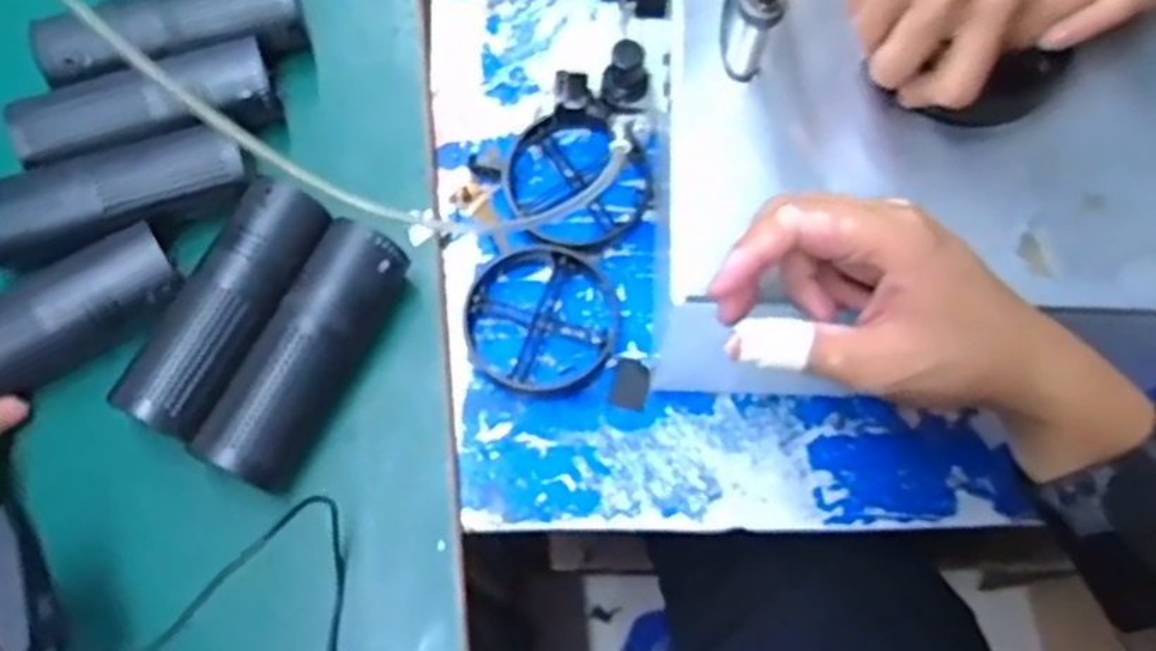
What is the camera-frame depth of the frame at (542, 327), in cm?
58.0
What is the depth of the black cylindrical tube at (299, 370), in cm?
54.4
